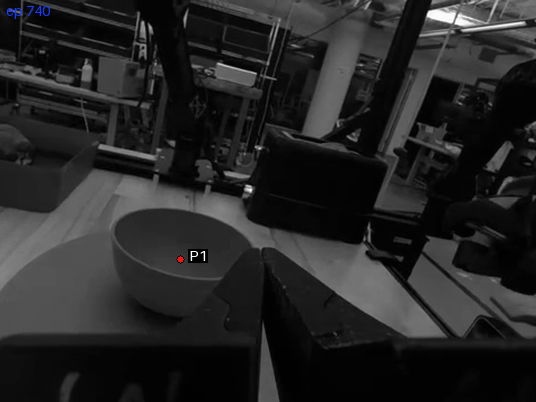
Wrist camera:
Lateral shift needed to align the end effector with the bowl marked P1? Best guess: 74 mm left.
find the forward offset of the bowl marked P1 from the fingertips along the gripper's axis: 291 mm forward.
